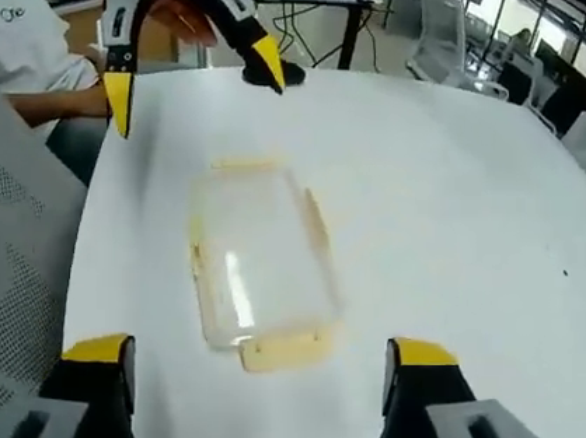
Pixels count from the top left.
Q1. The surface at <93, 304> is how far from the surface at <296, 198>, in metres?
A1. 0.209 metres

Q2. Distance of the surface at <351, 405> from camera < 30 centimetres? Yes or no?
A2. yes

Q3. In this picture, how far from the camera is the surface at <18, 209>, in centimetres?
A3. 17.4 centimetres

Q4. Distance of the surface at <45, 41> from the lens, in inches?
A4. 18.5 inches

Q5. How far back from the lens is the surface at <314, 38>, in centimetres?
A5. 267.1 centimetres

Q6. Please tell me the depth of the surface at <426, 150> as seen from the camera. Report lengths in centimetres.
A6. 39.3 centimetres

